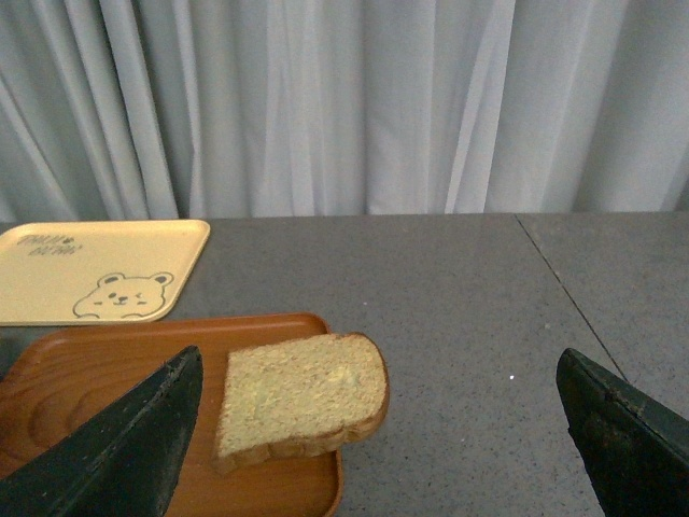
Q: What's the distance between the gripper's fingertips and the plate at (75, 371), in cm?
A: 43cm
